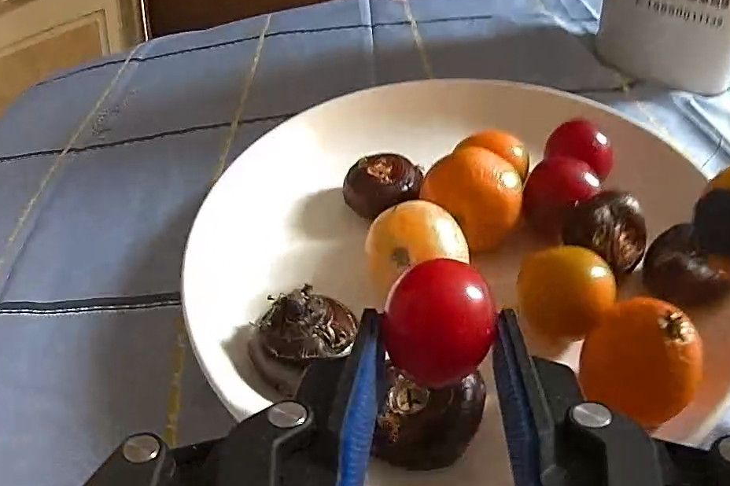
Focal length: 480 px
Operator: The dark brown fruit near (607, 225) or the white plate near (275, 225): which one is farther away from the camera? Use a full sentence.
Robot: Between the dark brown fruit near (607, 225) and the white plate near (275, 225), the one lying at greater depth is the white plate.
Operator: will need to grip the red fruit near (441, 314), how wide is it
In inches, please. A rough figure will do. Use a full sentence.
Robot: The red fruit near (441, 314) has a width of 1 inch.
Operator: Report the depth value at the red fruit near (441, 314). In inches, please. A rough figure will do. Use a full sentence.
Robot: The z-distance from the camera to the red fruit near (441, 314) is 4 inches.
